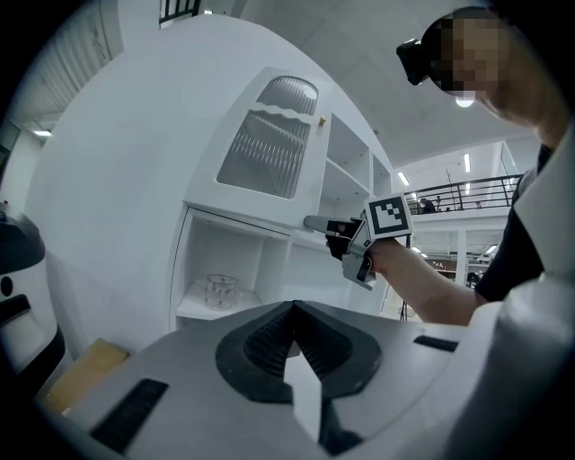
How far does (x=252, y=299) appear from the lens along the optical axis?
436mm

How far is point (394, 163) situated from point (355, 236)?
6.392 m

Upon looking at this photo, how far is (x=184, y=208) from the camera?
256 mm

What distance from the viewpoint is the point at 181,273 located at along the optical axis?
0.259 metres

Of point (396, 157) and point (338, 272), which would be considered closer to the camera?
point (338, 272)

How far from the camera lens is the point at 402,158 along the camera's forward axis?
394.4cm

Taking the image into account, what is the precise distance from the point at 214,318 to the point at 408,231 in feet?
1.423

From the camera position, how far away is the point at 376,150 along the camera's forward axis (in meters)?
1.207

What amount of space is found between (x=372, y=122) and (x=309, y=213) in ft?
17.284

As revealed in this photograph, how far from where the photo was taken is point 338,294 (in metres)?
0.806

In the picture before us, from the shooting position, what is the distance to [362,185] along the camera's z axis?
59.4cm

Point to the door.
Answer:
(269, 152)

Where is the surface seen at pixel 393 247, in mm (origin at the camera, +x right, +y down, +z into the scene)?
(167, 28, 186)

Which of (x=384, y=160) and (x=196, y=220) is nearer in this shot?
(x=196, y=220)

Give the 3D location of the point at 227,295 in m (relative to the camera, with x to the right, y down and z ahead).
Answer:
(-0.160, 0.170, 0.317)

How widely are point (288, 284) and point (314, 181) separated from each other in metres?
0.506

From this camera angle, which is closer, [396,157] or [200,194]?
[200,194]

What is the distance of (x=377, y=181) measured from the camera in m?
0.843
